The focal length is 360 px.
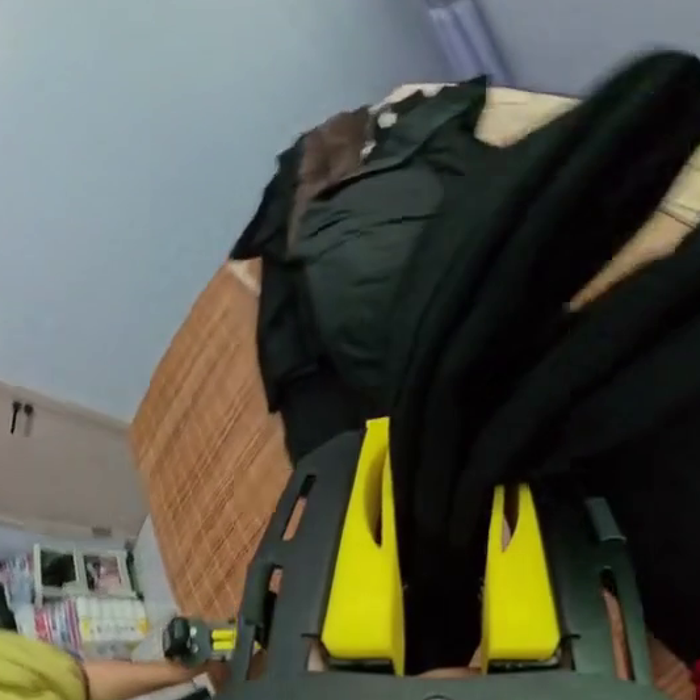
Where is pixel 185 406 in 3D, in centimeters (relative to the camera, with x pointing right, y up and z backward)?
(-50.4, -14.7, -107.6)

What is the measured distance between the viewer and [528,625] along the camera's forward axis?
0.153ft

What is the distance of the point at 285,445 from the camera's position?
682mm

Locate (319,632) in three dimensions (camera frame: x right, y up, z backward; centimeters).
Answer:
(-0.9, -5.0, -5.4)

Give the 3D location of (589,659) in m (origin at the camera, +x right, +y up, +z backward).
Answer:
(0.039, -0.052, -0.037)

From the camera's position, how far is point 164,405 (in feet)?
3.88

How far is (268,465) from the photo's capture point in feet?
2.42

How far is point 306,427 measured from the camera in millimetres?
652

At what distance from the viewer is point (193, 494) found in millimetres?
889

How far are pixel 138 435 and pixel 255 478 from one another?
2.578 feet

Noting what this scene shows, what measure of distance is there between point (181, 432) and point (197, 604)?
48.8 cm

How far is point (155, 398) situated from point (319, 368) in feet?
2.91

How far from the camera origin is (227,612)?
25.38 inches

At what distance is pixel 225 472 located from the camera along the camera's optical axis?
82.7cm

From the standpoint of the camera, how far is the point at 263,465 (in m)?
0.75

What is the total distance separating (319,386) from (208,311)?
2.308 ft

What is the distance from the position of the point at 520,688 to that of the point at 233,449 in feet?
2.88
